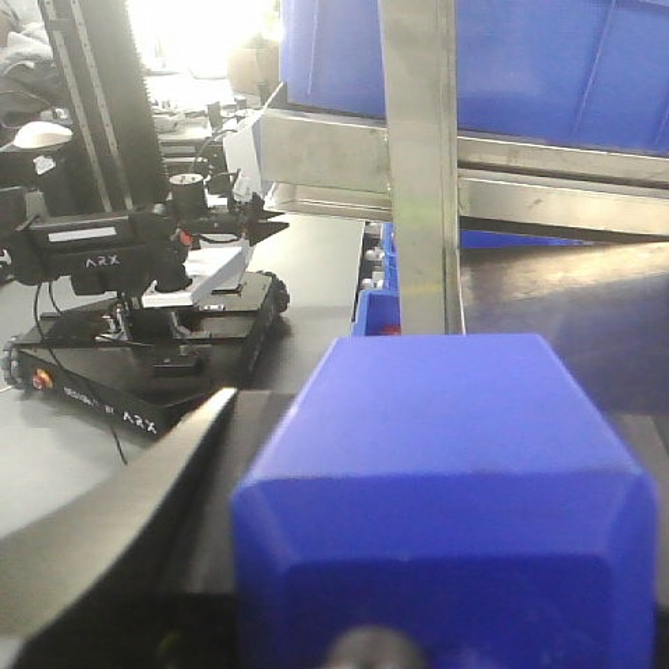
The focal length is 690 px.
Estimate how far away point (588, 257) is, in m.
0.659
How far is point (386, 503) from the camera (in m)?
0.067
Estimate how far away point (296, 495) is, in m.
0.067
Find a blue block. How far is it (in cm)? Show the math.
Location: (463, 508)
Edge pixels: (233, 501), (654, 501)
Size in pixels = 654 − 233 = 421 px
Actual size ≈ 4.1 cm
Depth = focal length × actual size / size in pixels = 690 × 4.1 / 421 = 6.7 cm
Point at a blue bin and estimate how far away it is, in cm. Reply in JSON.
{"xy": [602, 73], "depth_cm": 71.4}
